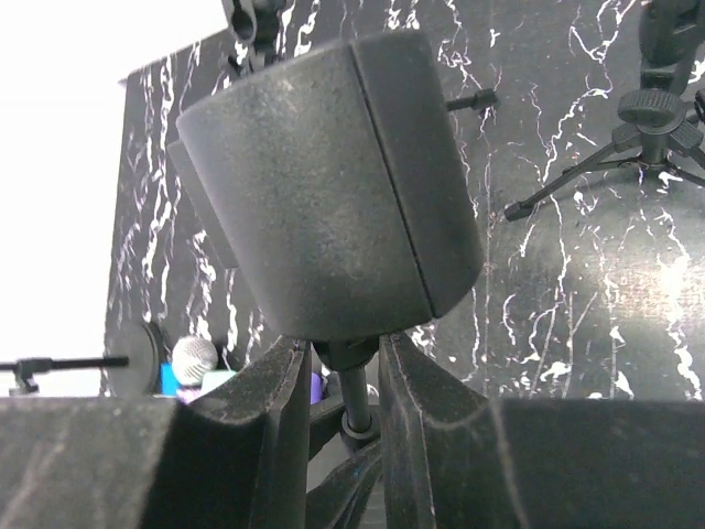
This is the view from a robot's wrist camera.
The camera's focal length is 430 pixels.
1. How far is the spot at pixel (326,131) to the spot at pixel (501,294)? Measure in mm. Just the number.
297
2. The spot at pixel (74,265) or the spot at pixel (326,131), farther from camera?
spot at pixel (74,265)
3. When you look at this photo, can you tell me which of the two, the spot at pixel (121,234) or the spot at pixel (506,293), is positioned farther away from the camera that took it?
spot at pixel (121,234)
